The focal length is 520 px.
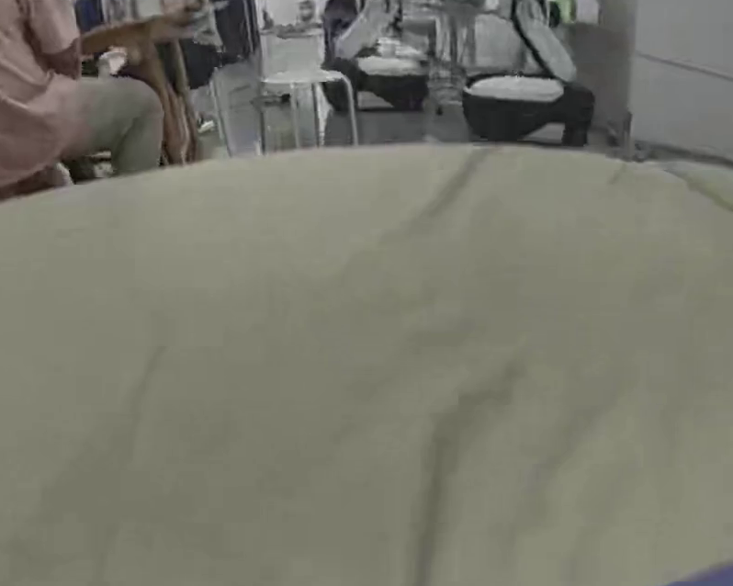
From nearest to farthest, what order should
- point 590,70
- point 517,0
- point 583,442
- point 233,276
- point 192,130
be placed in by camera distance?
point 583,442, point 233,276, point 192,130, point 517,0, point 590,70

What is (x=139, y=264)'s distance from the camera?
0.485 meters

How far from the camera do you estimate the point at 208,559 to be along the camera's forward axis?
0.208 metres

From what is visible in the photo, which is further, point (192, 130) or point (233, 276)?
point (192, 130)

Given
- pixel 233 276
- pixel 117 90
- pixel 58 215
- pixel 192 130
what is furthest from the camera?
pixel 192 130

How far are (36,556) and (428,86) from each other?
3.664 m

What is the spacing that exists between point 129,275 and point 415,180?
0.374 metres

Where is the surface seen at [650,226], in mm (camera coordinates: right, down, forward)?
(341, -93, 581)

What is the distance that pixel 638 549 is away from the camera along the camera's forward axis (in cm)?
21.9

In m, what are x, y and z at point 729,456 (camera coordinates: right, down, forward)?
(0.234, 0.087, 0.272)

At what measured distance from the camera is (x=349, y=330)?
37.4 centimetres

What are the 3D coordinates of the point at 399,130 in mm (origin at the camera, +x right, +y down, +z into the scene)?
(207, -954, 3024)

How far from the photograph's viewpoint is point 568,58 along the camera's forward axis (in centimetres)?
264.5

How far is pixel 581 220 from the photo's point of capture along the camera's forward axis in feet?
1.881

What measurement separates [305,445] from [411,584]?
0.330 ft

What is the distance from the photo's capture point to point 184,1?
6.231 ft

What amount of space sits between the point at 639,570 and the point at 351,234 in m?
0.393

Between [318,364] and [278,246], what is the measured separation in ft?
0.635

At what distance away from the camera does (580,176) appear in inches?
28.39

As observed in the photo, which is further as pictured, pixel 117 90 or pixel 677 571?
pixel 117 90

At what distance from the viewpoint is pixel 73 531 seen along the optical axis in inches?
8.48

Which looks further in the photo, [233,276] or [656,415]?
[233,276]

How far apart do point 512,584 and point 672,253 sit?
17.56 inches
